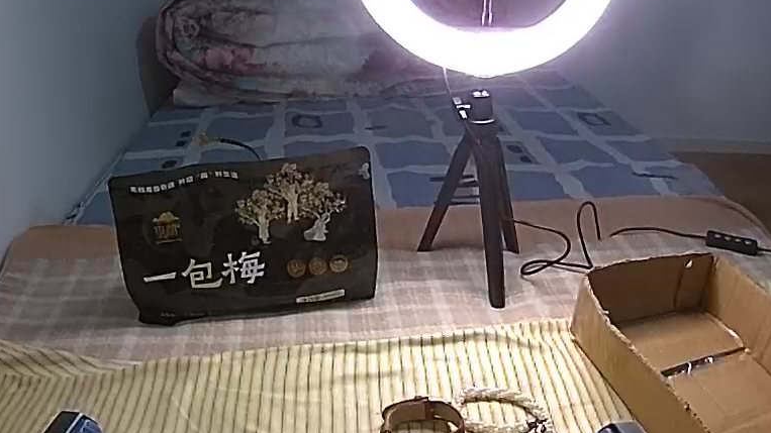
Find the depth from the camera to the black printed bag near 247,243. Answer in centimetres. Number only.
56.3

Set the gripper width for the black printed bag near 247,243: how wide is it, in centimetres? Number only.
14.2

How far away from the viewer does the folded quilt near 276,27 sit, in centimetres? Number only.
123.6

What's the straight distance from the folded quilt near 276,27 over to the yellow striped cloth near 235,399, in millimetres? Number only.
956

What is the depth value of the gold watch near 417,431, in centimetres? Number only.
44.4

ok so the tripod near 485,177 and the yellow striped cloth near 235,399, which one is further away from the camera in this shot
tripod

